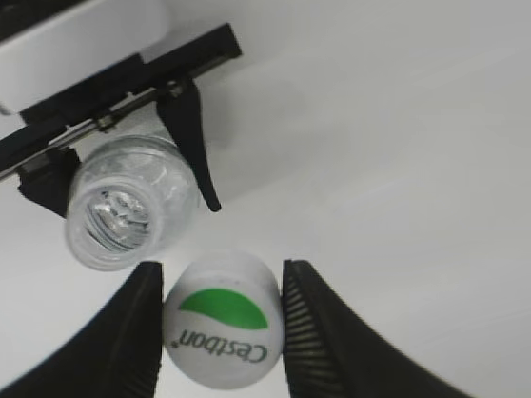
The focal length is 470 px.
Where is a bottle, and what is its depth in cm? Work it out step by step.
Location: (223, 319)
Edge pixels: (224, 251), (224, 388)
Span in pixels = 388 - 251 = 137 px
Real span: about 3.4 cm
Distance from the camera = focal length * real span / span in pixels = 470 * 3.4 / 137 = 11.7 cm
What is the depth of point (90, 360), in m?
0.076
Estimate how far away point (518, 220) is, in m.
0.334
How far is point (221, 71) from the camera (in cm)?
31.0
